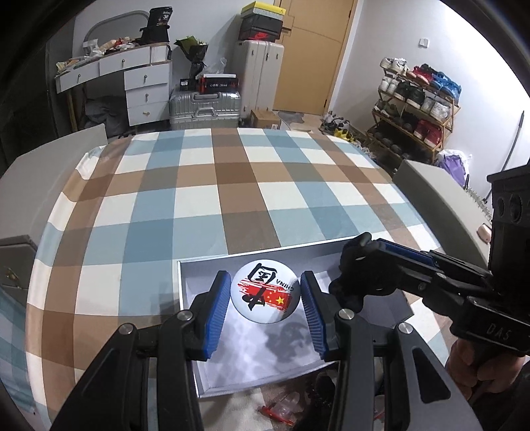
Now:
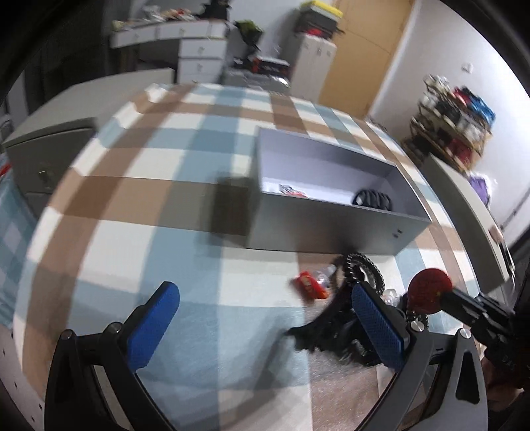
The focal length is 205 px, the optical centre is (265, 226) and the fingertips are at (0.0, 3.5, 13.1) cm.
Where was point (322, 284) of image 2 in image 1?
[285, 416]
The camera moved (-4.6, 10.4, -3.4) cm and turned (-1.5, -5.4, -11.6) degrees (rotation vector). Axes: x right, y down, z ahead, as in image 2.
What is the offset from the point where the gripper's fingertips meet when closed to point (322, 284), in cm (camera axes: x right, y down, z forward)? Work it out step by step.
Same point in image 1: (285, 416)
Lens distortion: too large to triangulate
Estimated depth ≈ 14.7 cm
Right of the camera ≈ 4.3 cm
Down from the camera ≈ 4.4 cm
Offset = (right, down, depth) − fingertips = (4.3, 4.4, 14.7) − (0.0, 3.5, 13.1) = (4.3, 0.9, 1.6) cm
Would the fingertips close on that exact spot? maybe
